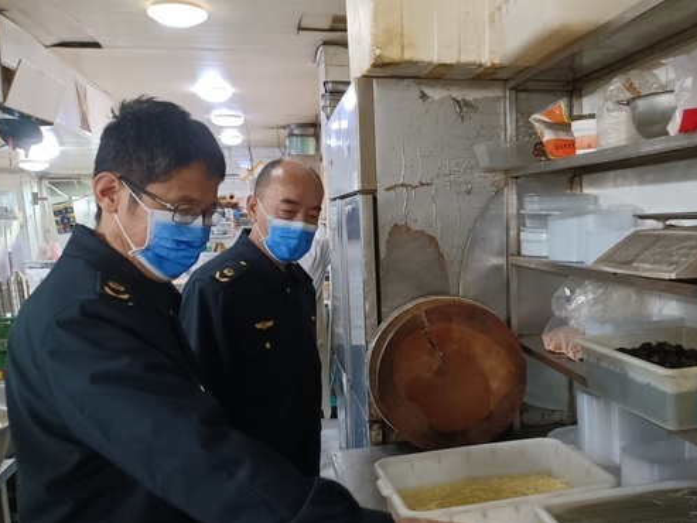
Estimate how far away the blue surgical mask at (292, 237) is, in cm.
154.0
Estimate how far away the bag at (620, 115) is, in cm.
161.5
